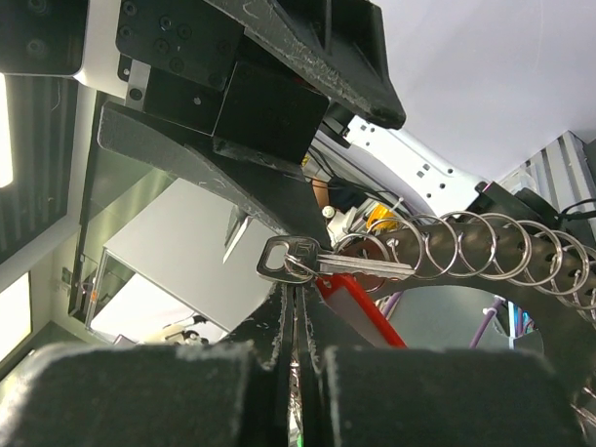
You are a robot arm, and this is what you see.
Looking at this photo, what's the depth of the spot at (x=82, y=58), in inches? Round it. 7
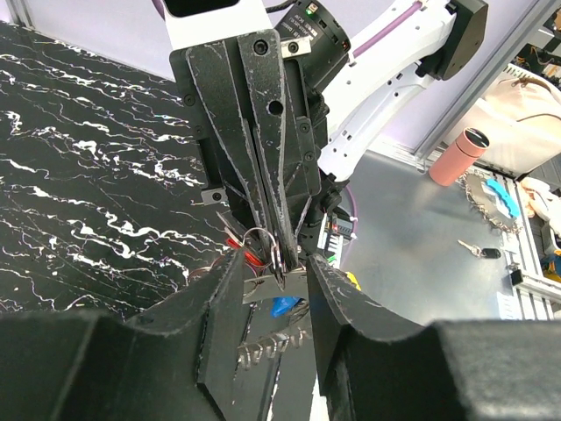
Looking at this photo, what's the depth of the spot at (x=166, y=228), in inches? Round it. 23
